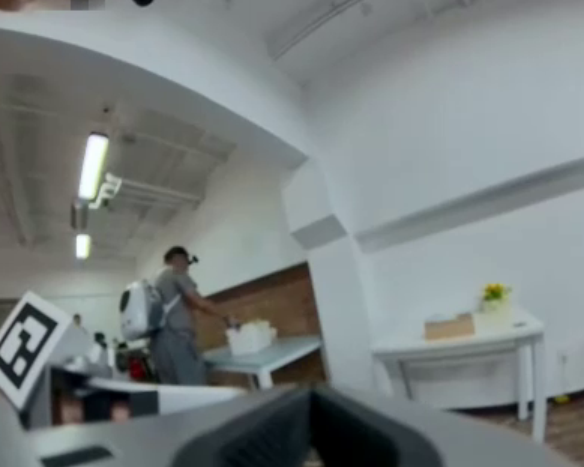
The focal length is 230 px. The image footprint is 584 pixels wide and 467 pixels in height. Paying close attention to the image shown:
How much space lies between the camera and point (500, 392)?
0.865 meters

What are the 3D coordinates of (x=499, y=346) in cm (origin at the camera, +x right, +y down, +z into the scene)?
(82.5, 41.5, 61.8)

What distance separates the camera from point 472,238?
1.203 meters

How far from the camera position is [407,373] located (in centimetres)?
127.1

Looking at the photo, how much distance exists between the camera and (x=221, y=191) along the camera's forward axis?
2909mm

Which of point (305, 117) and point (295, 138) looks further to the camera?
point (305, 117)

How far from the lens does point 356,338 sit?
1411 millimetres

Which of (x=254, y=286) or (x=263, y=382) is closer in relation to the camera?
(x=263, y=382)

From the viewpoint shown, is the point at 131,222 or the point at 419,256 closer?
the point at 419,256

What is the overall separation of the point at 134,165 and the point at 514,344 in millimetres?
4118

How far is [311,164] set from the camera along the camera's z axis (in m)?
1.720

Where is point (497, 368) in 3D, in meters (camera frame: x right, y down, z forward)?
(1.285, 0.790, 0.924)

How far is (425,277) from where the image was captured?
4.439ft

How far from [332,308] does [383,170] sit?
3.465 ft

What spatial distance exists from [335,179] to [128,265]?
5900 mm

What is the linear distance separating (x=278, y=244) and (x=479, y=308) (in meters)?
1.689

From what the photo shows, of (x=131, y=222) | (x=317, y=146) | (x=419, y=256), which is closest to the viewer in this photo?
(x=419, y=256)

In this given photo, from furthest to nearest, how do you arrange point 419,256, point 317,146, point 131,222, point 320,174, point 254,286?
point 131,222 > point 254,286 > point 317,146 > point 320,174 > point 419,256

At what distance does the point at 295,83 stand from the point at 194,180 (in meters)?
1.997

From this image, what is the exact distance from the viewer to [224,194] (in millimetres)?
2848

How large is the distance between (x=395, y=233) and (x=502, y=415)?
1478 mm

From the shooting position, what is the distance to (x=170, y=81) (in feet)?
3.466

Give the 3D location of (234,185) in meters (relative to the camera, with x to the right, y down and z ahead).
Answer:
(-0.684, -0.585, 2.733)
